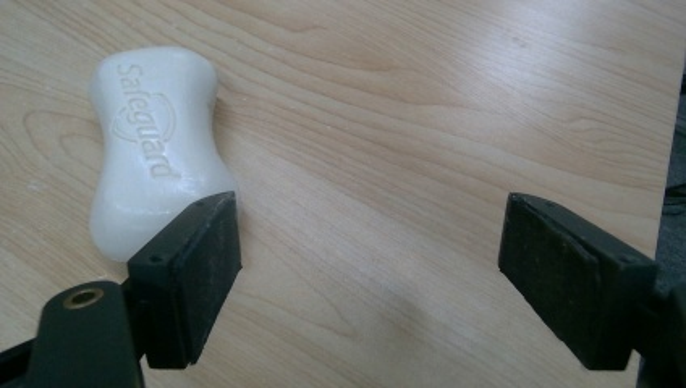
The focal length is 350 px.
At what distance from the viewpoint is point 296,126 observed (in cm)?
16.9

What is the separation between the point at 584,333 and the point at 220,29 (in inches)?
8.12

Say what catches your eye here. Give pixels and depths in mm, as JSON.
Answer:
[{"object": "white Safeguard soap bar", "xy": [149, 144], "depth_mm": 123}]

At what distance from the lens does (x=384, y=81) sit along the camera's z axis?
18.7 centimetres

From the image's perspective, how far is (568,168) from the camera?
173 millimetres

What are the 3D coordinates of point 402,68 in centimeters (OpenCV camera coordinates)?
(3.3, -6.8, 19.2)

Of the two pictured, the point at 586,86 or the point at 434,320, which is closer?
the point at 434,320

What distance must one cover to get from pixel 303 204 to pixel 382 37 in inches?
4.48

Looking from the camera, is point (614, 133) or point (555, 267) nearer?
point (555, 267)

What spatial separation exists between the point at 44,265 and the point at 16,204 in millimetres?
31

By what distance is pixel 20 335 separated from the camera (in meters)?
0.120

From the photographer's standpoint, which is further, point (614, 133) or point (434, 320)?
point (614, 133)

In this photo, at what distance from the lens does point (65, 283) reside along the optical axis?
0.129 m

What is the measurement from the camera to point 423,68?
19.4 cm

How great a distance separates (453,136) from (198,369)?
14.9cm

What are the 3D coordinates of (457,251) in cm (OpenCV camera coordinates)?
(4.9, 2.4, 14.9)

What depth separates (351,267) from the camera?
5.57 inches

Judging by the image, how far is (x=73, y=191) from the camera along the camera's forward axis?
145 mm
